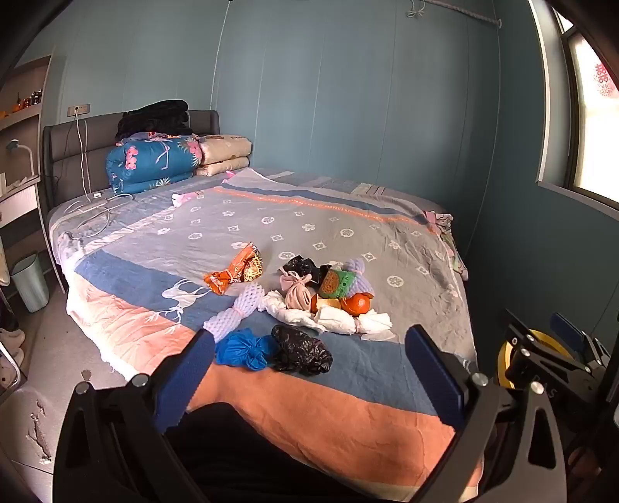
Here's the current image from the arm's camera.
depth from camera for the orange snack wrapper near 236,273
I'd estimate 50.1 cm.

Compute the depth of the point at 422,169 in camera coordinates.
The point at 422,169 sits about 155.6 cm away.

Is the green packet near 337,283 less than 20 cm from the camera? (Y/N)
N

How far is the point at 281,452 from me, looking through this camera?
Depth: 20.4 cm.

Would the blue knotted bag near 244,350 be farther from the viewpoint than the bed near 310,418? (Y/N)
Y

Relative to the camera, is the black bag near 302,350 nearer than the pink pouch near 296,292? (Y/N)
Y

